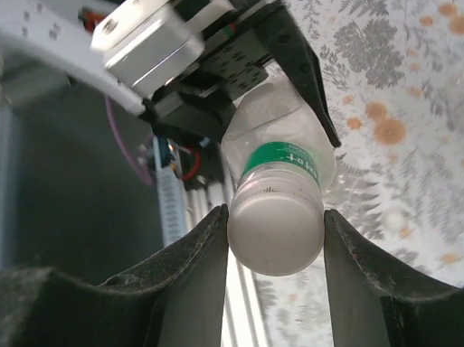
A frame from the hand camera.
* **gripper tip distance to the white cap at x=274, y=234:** 1.3 cm
